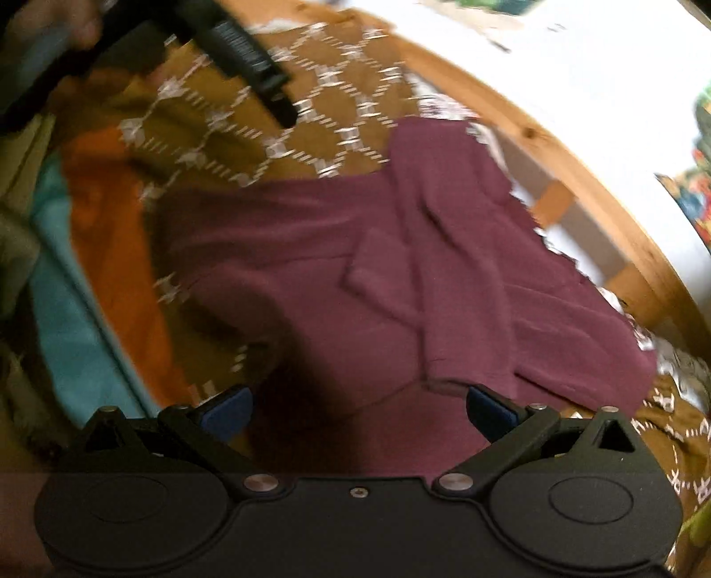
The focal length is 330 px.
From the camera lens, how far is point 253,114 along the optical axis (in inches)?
12.41

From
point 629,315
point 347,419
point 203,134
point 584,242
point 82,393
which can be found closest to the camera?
point 82,393

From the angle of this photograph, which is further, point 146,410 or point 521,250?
point 521,250

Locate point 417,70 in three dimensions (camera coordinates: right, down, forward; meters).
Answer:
(0.109, -0.449, 0.510)

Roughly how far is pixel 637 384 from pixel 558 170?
0.356 m

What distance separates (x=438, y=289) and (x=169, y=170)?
0.283 metres

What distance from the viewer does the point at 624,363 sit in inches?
10.80

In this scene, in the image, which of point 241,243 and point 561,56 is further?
point 561,56

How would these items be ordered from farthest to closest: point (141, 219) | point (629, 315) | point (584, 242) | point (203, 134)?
point (584, 242) → point (629, 315) → point (203, 134) → point (141, 219)

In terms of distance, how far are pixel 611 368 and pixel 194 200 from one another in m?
0.437

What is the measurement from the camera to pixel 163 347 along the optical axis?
0.604ft

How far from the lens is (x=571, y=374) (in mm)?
285

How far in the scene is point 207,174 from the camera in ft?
0.926

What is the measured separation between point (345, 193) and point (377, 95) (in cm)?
19.3

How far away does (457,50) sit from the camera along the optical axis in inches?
19.64

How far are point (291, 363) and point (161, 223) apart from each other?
0.161 meters

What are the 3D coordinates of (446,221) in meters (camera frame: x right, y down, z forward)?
(0.093, -0.091, 0.341)

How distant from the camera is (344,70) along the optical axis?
1.217 feet

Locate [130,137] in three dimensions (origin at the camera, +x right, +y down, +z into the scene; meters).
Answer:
(-0.227, -0.166, 0.237)

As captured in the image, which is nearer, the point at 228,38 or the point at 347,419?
the point at 228,38

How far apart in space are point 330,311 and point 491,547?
0.230 m

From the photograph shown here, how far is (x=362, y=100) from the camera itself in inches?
15.30

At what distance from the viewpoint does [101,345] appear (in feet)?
0.434
